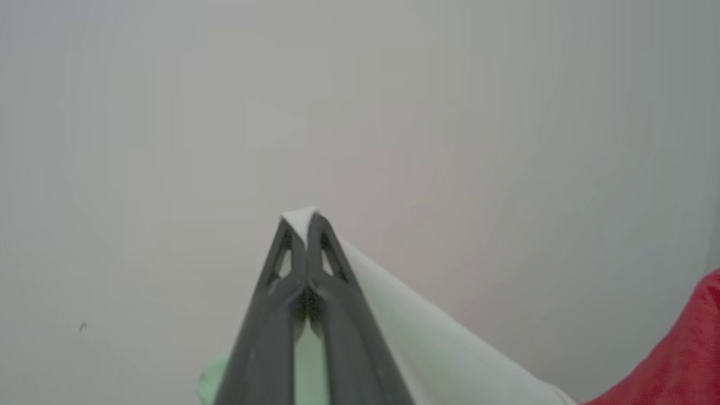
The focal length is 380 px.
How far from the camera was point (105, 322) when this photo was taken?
1.006 ft

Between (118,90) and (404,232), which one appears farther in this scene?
(404,232)

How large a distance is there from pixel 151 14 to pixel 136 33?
2.2 centimetres

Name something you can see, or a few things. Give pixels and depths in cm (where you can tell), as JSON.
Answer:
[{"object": "pale bench", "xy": [43, 94], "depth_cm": 28.5}, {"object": "garment", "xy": [702, 366]}]

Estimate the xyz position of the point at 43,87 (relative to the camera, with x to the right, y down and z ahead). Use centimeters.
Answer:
(-27.5, -9.9, 28.4)

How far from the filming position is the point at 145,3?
0.302m

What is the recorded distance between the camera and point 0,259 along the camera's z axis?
281 mm

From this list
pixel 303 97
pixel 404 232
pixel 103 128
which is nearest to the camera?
pixel 103 128

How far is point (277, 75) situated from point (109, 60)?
152 millimetres

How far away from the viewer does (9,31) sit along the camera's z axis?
272mm

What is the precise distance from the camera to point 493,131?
438 millimetres

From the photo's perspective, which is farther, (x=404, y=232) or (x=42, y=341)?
(x=404, y=232)

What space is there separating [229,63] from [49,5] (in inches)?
6.45

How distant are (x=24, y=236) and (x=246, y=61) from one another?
0.245 metres

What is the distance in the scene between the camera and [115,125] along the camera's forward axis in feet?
0.968

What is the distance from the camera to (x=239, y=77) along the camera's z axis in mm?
341

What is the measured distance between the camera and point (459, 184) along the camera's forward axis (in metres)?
0.466

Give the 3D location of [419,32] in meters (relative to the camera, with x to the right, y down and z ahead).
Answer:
(0.061, -0.172, 0.379)
